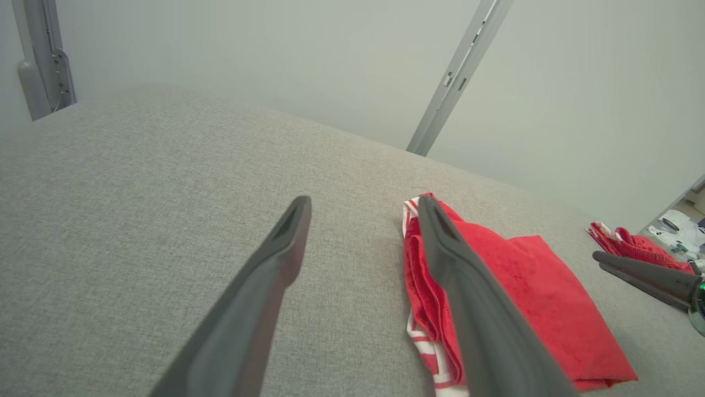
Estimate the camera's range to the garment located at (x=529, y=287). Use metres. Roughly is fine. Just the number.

0.26

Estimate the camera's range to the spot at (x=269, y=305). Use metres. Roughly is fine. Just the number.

0.07

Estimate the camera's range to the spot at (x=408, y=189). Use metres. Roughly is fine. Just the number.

0.38

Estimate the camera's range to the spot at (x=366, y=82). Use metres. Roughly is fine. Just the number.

0.73

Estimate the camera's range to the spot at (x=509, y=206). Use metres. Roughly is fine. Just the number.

0.46

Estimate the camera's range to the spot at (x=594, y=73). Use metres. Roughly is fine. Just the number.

0.72

